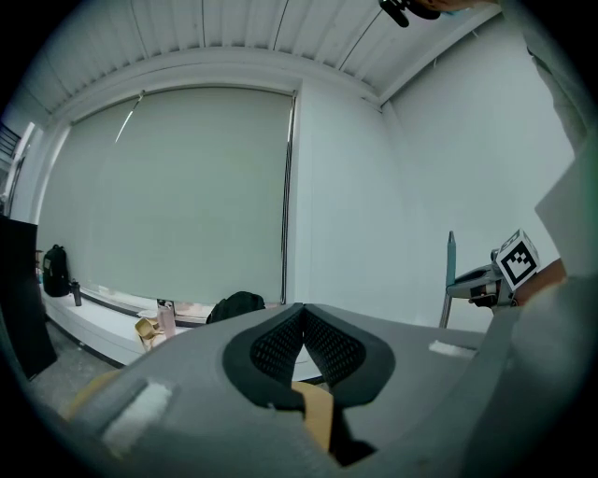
**How far away does point [391, 155] sit from the point where this was shot?
(A) 1.136 m
(B) 2.461 m**
(A)

**Please estimate how far point [284, 155] lies from point [246, 297].
(A) 0.439 m
(B) 0.285 m
(C) 1.044 m
(D) 0.677 m**
(C)

**What's the distance to point [284, 155] from the camera position?
(A) 0.558 m
(B) 1.012 m**
(B)

**Kindly provide the distance between point [398, 188] and point [332, 172].
(A) 0.391 m
(B) 1.304 m
(C) 0.714 m**
(C)

**depth of point [398, 188]
(A) 2.272 m
(B) 9.561 m
(C) 4.661 m
(D) 1.108 m**
(D)

**I'd like the distance from the camera to point [246, 297].
(A) 0.768 m
(B) 0.164 m
(C) 0.355 m
(D) 1.660 m**
(A)

**How far back from the lens is point [332, 172]?
(A) 2.620 m
(B) 1.277 m
(C) 1.829 m
(D) 0.891 m**
(D)

**how far away is point [223, 250] from the camera in this shot
(A) 0.548 m
(B) 1.292 m
(C) 0.841 m**
(C)

